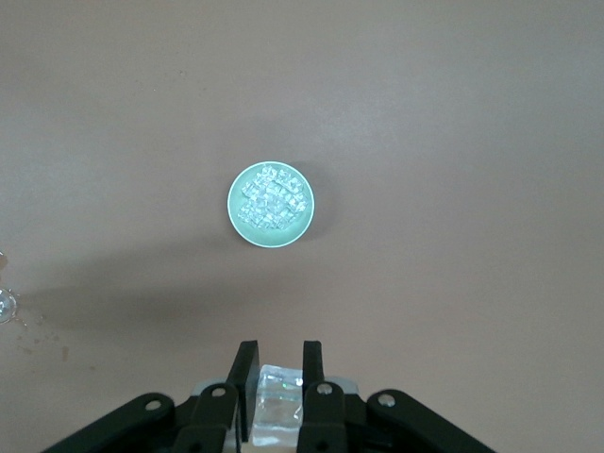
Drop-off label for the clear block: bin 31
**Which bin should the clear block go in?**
The clear block should go in bin 31.

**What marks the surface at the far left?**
Small wet-looking spots

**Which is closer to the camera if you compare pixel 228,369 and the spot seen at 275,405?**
the spot seen at 275,405

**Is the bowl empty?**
No, it has small clear pieces in it.

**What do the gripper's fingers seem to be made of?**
Black plastic or metal

